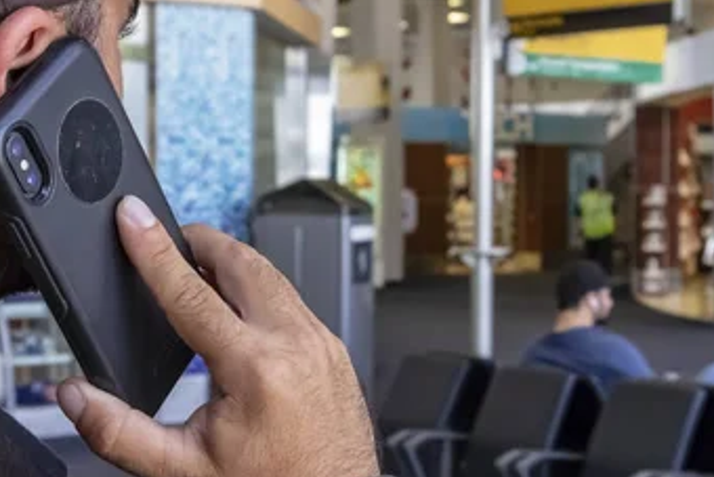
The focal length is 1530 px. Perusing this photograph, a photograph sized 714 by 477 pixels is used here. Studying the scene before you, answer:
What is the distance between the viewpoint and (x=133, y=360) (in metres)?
0.85

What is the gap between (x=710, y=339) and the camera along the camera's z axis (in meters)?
14.9

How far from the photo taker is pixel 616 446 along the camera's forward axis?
503 centimetres

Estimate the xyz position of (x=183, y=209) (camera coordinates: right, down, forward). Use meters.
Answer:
(-0.96, -0.16, 8.44)

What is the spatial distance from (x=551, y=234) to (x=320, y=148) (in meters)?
16.2

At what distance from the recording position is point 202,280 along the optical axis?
836mm

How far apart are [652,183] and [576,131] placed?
27.1ft

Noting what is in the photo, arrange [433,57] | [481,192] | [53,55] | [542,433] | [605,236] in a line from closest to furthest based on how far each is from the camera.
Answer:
[53,55], [542,433], [481,192], [605,236], [433,57]

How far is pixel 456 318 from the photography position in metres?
16.8

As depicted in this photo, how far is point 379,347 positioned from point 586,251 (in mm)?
9097

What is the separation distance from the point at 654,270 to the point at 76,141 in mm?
20295

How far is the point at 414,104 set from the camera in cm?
2959

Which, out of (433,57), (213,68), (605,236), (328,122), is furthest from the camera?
(433,57)

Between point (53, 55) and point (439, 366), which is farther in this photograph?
point (439, 366)

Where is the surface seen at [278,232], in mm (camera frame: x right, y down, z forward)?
(-446, -36, 8678)

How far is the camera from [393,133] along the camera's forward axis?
1990cm

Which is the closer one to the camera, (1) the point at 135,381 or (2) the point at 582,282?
(1) the point at 135,381

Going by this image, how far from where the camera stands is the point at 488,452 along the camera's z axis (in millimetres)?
5474

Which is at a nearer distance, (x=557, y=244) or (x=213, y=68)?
(x=213, y=68)

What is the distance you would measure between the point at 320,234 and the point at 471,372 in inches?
110

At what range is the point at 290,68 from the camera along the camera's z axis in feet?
41.9

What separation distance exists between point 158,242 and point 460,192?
27097mm

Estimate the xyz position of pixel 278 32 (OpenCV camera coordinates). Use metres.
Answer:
(-0.55, -1.43, 10.66)
